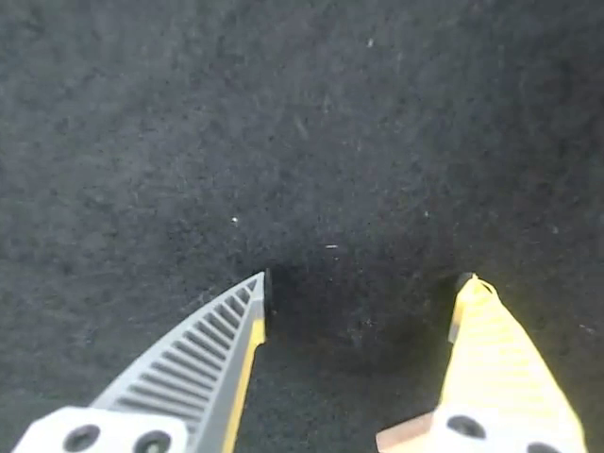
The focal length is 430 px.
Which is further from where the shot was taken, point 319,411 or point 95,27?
point 319,411

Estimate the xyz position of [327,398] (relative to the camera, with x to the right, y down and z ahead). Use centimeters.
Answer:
(1.1, 5.7, 13.7)

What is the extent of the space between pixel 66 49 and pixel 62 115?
0.051ft

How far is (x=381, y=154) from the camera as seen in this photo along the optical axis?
10.9cm

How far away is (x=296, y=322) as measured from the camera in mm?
127

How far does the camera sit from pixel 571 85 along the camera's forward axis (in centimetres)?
10.3

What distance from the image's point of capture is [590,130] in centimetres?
10.7

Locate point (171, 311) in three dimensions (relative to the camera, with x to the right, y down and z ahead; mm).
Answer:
(-35, 26, 125)

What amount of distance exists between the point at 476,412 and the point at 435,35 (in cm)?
8.0

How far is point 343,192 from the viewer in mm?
112

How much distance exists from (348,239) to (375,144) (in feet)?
0.087

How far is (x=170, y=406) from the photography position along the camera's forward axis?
81 mm

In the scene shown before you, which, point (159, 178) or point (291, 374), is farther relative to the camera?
point (291, 374)

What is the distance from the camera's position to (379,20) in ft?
0.321

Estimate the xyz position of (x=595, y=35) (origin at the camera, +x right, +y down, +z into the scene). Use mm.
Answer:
(71, -43, 100)

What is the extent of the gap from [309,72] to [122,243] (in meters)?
0.067

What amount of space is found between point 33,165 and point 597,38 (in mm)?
141

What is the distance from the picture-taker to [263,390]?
136mm

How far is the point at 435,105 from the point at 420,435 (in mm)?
103

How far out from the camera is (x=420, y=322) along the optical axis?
0.127m

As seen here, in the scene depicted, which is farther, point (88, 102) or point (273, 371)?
point (273, 371)
